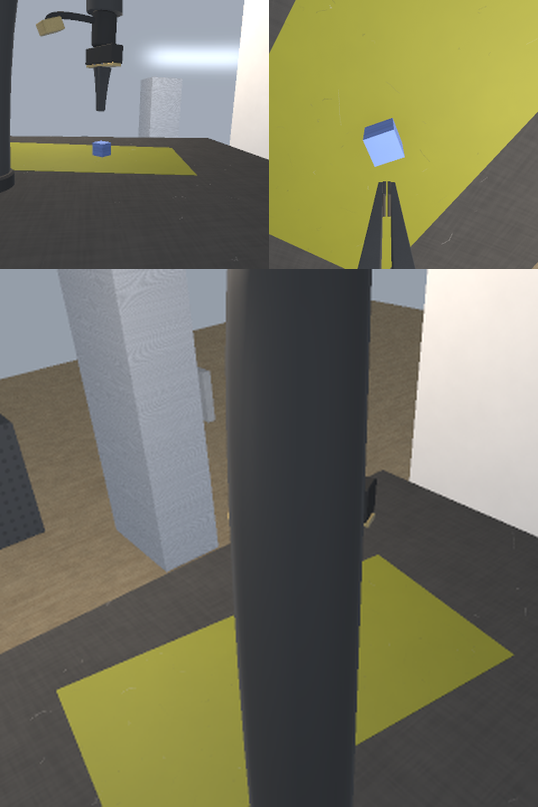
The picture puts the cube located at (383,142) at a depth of 24.7 centimetres.
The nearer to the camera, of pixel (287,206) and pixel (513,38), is pixel (513,38).
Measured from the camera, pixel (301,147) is 27.5 centimetres away.
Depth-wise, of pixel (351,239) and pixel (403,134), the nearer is pixel (403,134).
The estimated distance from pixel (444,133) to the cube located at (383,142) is 7.2 centimetres.
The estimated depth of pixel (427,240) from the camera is 34.3 centimetres.
